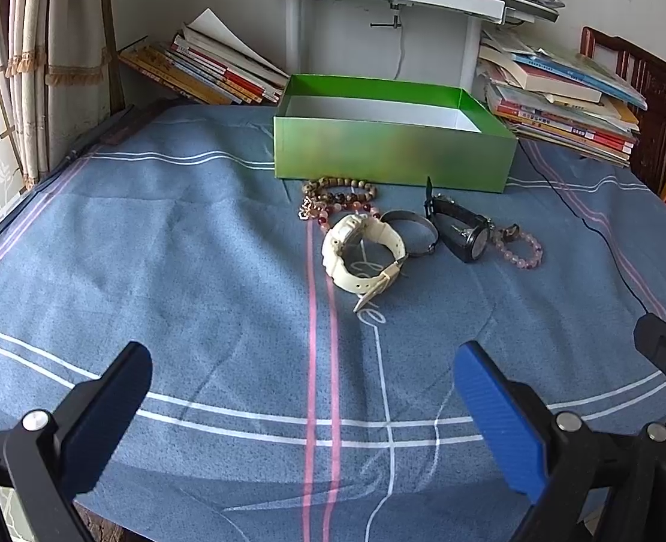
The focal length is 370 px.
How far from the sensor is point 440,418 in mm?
207

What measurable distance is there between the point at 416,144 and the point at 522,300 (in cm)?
19.5

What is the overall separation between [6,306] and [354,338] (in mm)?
295

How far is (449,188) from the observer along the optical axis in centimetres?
41.0

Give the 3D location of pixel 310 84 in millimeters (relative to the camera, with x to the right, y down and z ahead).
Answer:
(-31, -279, 505)

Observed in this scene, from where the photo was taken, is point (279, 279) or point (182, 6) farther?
point (182, 6)

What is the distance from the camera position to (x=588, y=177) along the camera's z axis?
47.7cm

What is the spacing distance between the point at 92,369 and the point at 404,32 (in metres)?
0.759

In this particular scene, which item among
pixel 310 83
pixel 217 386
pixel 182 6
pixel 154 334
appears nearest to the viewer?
pixel 217 386

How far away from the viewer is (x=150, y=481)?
0.164 metres

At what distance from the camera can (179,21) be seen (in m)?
0.577

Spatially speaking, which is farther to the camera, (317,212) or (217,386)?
(317,212)

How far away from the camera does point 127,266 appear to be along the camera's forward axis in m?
0.280

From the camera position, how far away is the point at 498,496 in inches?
6.70

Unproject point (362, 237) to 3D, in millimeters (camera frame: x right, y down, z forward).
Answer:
(25, -28, 307)

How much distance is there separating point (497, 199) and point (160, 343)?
0.381 m

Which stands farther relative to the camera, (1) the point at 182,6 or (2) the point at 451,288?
(1) the point at 182,6

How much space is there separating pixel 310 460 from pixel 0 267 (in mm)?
337

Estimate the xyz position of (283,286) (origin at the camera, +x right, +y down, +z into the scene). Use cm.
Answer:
(-3.7, 1.2, 27.6)

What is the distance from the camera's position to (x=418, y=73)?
0.688m

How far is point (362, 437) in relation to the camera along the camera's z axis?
0.643 ft

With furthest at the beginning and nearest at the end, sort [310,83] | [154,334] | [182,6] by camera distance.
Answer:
[182,6], [310,83], [154,334]

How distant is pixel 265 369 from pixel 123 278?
14.7 centimetres
